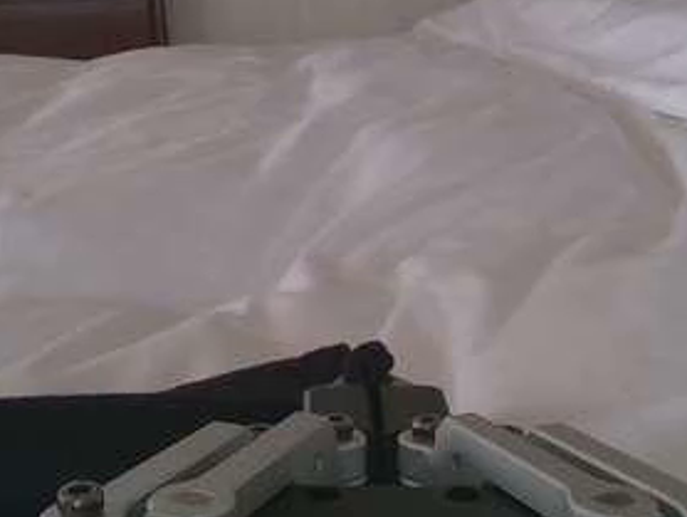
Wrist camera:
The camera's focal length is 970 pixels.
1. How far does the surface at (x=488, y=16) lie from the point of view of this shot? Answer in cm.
~138.1 cm
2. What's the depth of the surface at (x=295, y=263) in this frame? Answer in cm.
~48.7 cm
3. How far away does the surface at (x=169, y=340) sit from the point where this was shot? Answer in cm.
~39.6 cm
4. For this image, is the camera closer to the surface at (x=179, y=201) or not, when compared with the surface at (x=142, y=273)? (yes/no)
no
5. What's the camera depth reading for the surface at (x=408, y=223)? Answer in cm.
~52.0 cm
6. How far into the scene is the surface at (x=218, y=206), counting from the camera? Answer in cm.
~57.2 cm
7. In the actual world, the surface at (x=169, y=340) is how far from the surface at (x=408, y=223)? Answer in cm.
~17.1 cm
